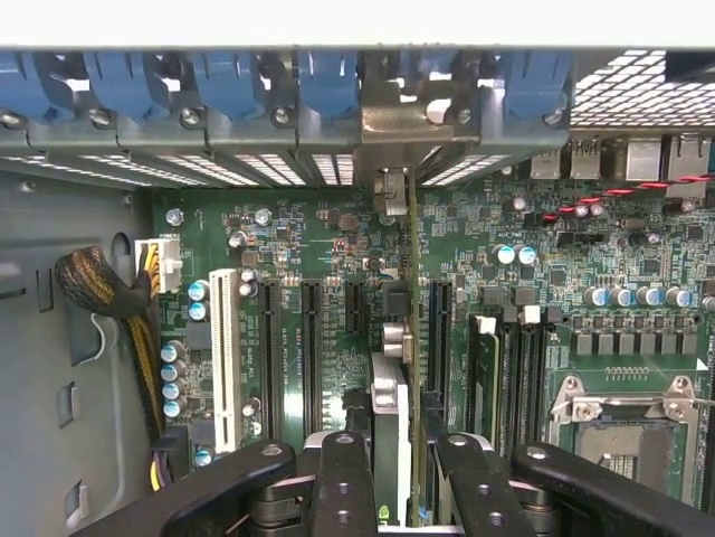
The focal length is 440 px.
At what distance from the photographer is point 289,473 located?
0.099 metres

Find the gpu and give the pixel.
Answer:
[412,336]

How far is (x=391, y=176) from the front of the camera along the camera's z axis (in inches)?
5.53

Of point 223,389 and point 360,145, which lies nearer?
point 360,145

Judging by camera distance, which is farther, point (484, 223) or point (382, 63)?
point (484, 223)

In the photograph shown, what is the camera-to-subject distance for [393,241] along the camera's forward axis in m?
0.210

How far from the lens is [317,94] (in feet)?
0.284

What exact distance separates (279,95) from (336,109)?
1.5 centimetres

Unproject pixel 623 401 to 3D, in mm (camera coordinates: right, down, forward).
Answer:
(130, 62, 212)

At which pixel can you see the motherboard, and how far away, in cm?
(335,234), 20.9 cm

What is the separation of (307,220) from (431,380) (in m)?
0.098

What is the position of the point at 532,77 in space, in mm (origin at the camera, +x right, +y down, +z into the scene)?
(34, -38, 85)

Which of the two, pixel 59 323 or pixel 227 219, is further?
pixel 227 219

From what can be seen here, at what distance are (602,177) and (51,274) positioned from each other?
0.726 ft

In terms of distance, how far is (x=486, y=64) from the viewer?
94 mm

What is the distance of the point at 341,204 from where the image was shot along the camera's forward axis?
20.8 cm

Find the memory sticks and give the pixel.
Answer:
(483, 370)

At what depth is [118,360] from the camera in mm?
189

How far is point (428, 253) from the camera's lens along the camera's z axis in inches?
8.27

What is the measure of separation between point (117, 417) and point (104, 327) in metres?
0.049
